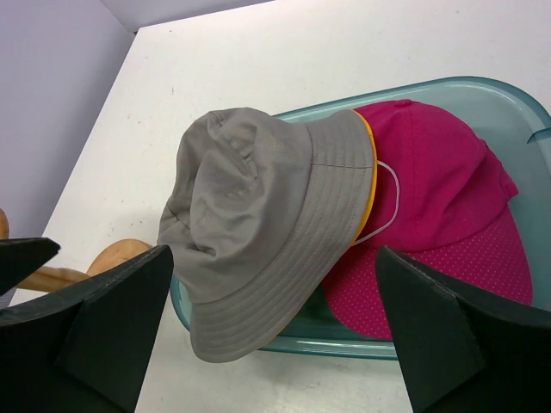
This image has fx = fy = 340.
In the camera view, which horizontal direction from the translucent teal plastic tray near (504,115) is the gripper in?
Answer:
left
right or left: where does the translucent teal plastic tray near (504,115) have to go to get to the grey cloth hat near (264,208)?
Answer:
left
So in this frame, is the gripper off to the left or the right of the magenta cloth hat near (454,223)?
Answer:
left
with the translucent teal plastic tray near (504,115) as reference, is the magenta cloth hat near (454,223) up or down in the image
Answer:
down
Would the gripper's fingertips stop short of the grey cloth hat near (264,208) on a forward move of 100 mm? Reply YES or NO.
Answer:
NO
